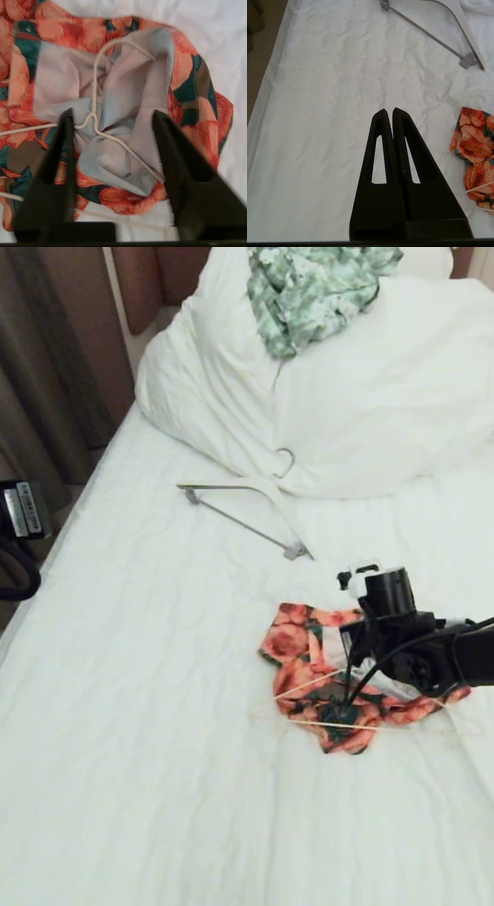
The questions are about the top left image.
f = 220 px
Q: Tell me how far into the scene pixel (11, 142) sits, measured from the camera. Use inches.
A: ~9.3 inches
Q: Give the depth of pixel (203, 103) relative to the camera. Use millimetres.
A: ~249 millimetres
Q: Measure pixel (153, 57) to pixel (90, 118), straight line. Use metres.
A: ~0.097 metres
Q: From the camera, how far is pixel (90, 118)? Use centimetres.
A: ~25.2 centimetres
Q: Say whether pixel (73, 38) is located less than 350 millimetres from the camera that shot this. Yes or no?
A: yes
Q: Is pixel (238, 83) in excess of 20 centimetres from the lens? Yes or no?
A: yes
